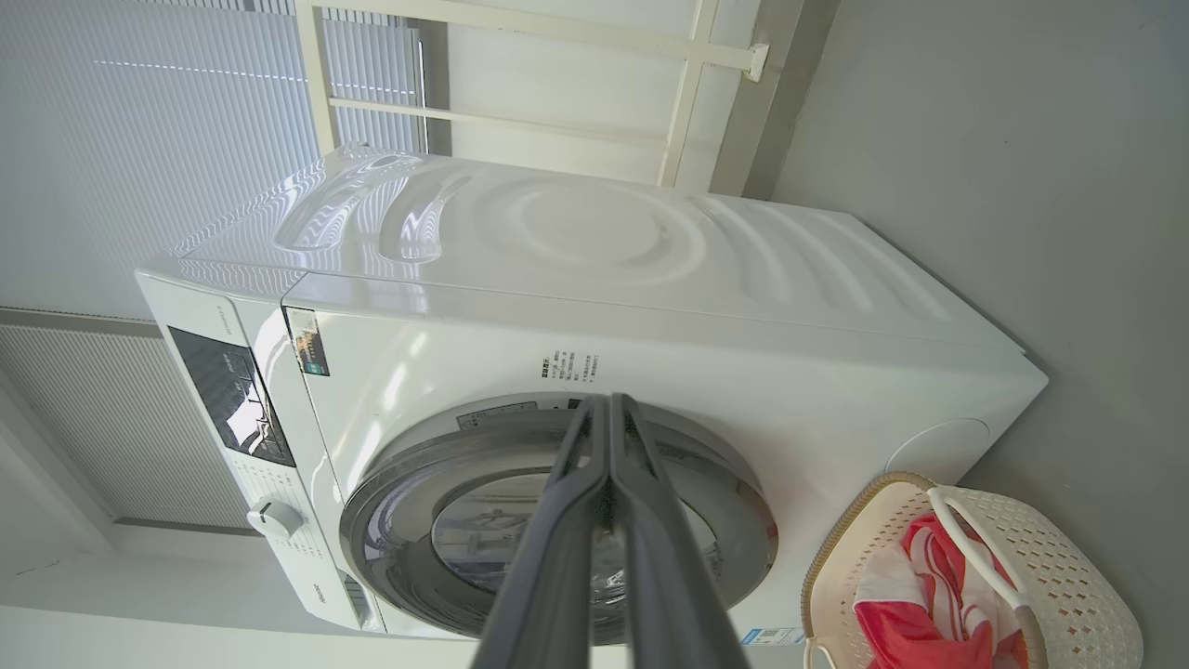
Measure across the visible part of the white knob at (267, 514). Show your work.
Real span ≈ 5.3 cm
Endpoints: (253, 504), (293, 533)
Apparent span = √((293 − 253)² + (533 − 504)²) = 49 px
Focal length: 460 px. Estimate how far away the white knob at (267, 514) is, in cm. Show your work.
Distance = focal length × real span ÷ apparent span = 460 × 5.3 ÷ 49 = 49.8 cm
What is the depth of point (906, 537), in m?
0.516
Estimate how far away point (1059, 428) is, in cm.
43.9
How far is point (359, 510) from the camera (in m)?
0.430
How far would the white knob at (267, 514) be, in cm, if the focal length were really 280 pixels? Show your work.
Distance = focal length × real span ÷ apparent span = 280 × 5.3 ÷ 49 = 30.3 cm
